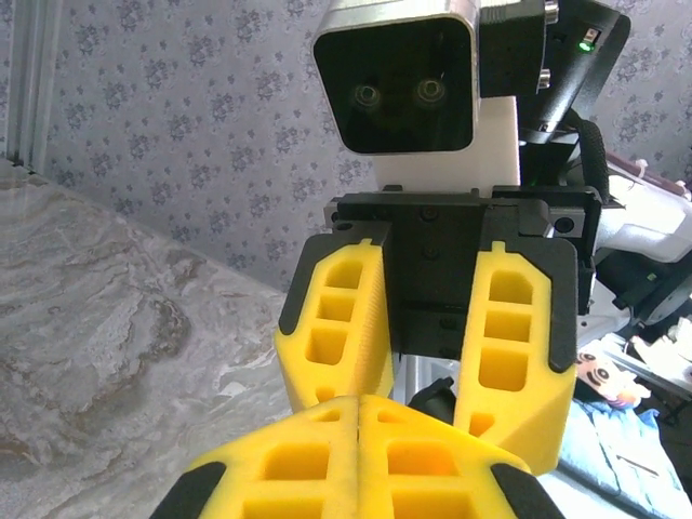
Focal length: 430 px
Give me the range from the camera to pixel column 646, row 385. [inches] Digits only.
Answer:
45.8
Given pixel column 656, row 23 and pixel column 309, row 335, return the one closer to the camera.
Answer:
pixel column 309, row 335
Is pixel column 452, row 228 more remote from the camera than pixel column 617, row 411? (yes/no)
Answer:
No.
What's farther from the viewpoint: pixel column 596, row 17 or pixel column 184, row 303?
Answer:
pixel column 184, row 303
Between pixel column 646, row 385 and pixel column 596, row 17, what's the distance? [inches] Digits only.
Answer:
51.4
